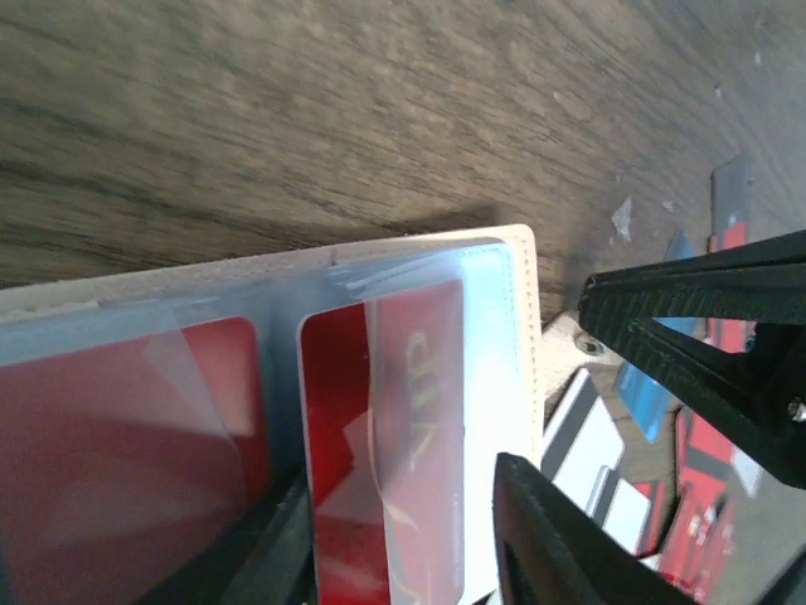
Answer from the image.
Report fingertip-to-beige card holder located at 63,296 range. 6.7 cm
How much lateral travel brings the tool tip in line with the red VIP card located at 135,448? left by 3.8 cm
